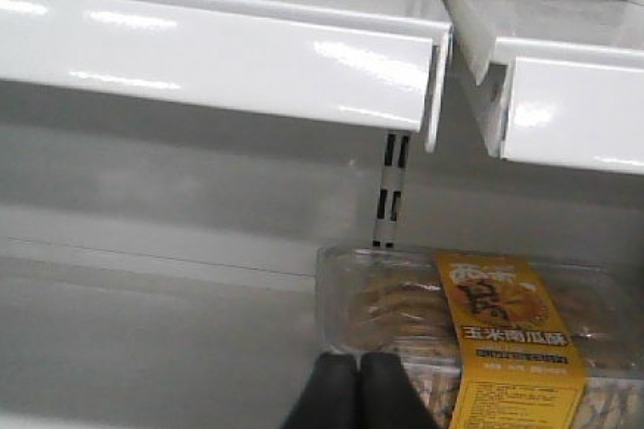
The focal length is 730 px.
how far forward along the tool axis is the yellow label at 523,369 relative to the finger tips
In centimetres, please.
Still 26.3 centimetres.
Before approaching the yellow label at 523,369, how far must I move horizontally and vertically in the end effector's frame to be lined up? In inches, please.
It's 3.9 inches to the right and 6.3 inches down in the gripper's frame.
